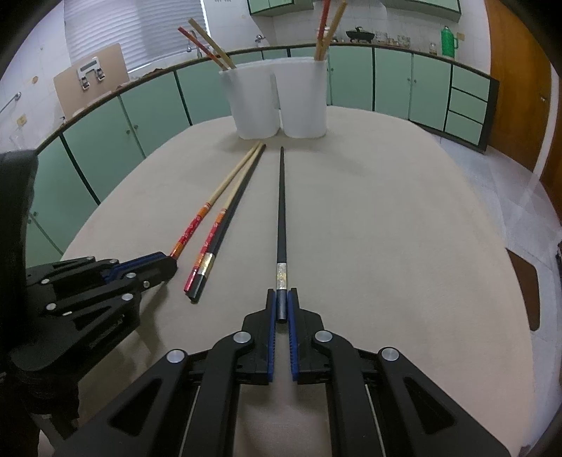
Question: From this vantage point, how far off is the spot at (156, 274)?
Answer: 132 millimeters

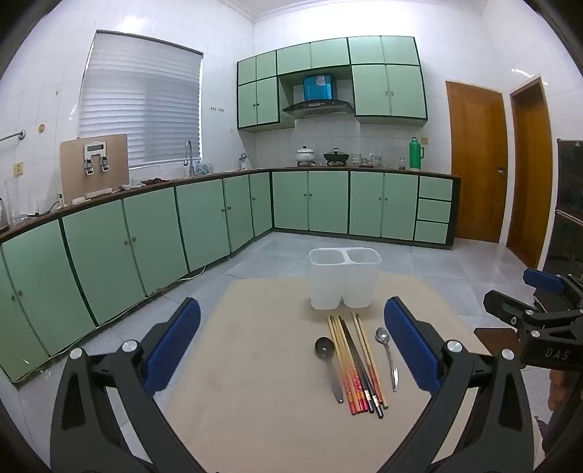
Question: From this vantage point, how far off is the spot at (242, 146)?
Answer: 2820 millimeters

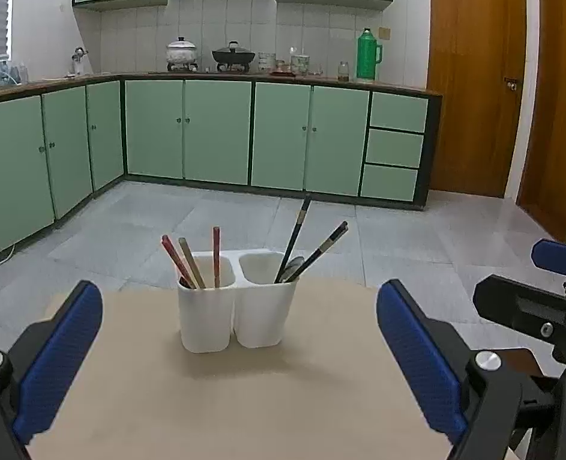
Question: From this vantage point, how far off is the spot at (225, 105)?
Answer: 2209 millimeters

